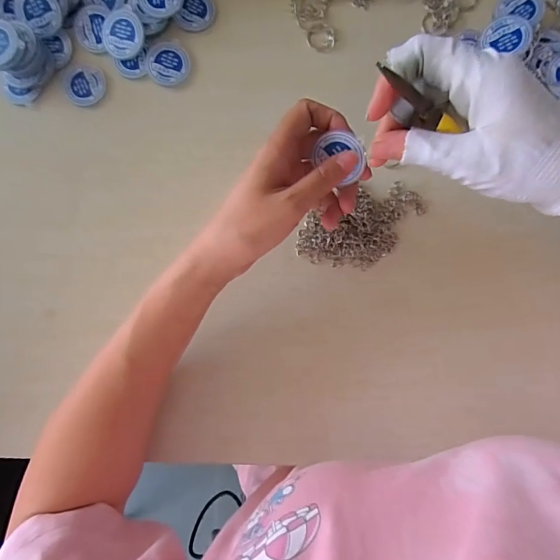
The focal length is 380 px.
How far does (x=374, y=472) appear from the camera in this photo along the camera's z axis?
244 millimetres

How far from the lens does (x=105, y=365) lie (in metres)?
0.25

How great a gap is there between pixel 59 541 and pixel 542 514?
268 millimetres

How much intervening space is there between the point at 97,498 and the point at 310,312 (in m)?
0.21

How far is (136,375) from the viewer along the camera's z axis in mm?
257

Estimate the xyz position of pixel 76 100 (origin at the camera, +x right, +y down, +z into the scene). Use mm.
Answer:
(-178, -157, 332)

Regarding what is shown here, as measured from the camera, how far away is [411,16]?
333 millimetres

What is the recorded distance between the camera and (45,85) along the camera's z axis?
13.15 inches

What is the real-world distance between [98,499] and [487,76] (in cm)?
34.9

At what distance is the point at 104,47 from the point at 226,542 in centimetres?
40.1

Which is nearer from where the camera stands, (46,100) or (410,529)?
(410,529)

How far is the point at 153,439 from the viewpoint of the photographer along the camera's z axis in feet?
0.97

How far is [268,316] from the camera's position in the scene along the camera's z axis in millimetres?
328

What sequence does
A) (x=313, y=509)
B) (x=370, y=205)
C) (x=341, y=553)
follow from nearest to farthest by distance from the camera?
(x=341, y=553)
(x=313, y=509)
(x=370, y=205)

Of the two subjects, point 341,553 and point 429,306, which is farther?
point 429,306

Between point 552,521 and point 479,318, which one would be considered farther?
point 479,318

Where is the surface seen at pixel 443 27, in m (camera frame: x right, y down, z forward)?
(0.143, -0.220, 0.330)

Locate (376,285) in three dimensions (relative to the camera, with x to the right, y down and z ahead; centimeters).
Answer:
(8.3, 0.5, 32.6)

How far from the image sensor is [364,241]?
31.3 cm

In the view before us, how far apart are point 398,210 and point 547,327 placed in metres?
0.15

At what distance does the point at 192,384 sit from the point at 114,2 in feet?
1.11

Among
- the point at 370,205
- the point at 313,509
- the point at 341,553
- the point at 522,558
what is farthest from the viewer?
the point at 370,205

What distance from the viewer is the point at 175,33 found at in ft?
1.10
